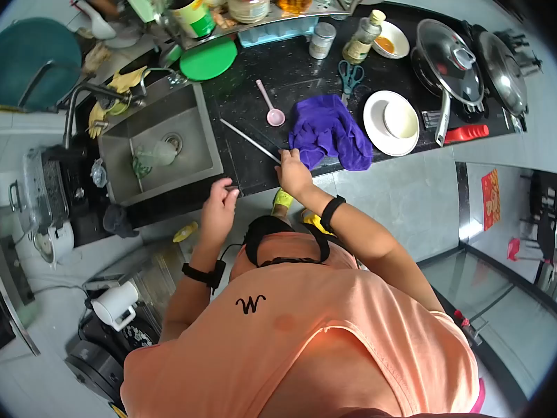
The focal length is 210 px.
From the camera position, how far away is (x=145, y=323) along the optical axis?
33.74 inches

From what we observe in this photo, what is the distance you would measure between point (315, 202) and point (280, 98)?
35.3cm

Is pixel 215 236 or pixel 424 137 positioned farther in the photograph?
pixel 424 137

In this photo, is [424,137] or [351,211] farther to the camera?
[424,137]

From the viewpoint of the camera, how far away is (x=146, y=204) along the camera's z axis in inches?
38.08

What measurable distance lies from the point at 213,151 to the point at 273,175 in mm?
200

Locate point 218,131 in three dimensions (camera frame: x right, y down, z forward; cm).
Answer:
(-18.1, -23.5, 60.1)

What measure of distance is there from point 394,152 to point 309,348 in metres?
0.585

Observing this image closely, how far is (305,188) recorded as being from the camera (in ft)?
1.523

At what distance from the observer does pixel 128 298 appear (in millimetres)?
831

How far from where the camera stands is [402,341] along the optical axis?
16.3 centimetres

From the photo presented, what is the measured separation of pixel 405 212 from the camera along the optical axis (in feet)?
4.824

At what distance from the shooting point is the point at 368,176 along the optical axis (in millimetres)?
1437

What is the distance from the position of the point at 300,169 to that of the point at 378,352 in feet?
1.338

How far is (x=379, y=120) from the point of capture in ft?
1.816

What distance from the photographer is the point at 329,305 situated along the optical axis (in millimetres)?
218

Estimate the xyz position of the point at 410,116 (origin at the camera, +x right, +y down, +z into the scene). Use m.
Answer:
(0.420, -0.287, 0.528)

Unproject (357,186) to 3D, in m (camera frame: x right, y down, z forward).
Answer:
(0.579, -0.160, 1.476)

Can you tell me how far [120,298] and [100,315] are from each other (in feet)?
0.624

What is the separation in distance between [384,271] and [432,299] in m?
0.108
